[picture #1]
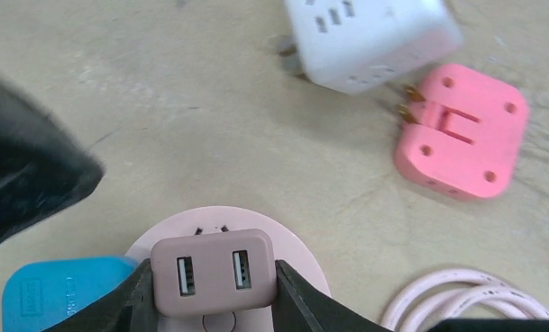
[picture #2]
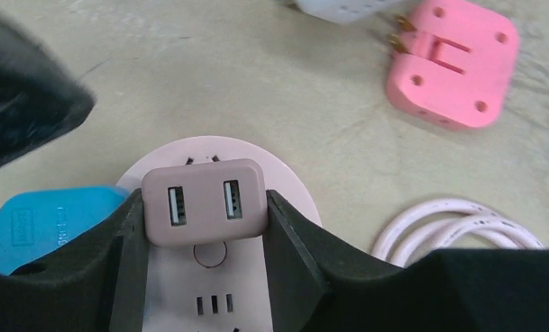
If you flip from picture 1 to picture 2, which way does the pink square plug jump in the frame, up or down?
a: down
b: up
b: up

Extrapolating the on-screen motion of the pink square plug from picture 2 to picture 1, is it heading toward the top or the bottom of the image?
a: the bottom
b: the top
a: the bottom

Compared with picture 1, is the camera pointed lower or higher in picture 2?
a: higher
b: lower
b: lower

